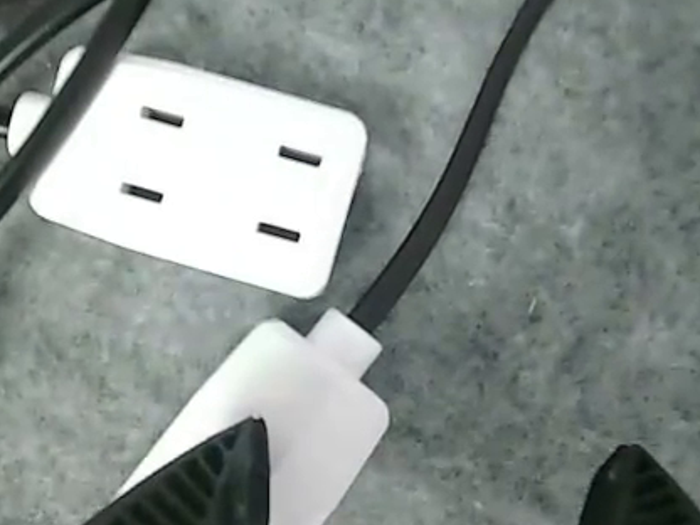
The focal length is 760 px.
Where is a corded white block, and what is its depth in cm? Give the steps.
Location: (211, 172)
Opposite edges: (73, 133), (347, 211)
Apparent span = sqrt((347 - 73)**2 + (211 - 133)**2) = 285 px
Physical span ~ 4.3 cm
Distance from the camera = focal length * physical span / apparent span = 760 * 4.3 / 285 = 11.5 cm
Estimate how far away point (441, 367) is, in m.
0.14
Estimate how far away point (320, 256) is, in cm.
11.7
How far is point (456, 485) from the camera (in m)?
0.14
